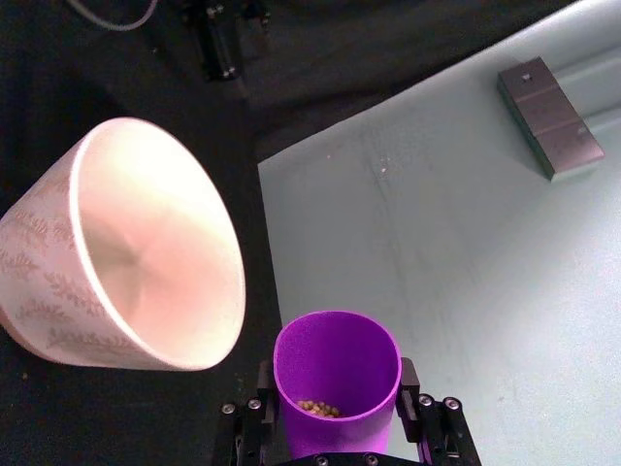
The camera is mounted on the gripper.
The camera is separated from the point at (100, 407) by 21.6 cm.
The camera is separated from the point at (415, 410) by 14.0 cm.
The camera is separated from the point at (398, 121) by 88.5 cm.
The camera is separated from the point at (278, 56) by 83.7 cm.
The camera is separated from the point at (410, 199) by 80.6 cm.
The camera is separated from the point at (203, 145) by 44.6 cm.
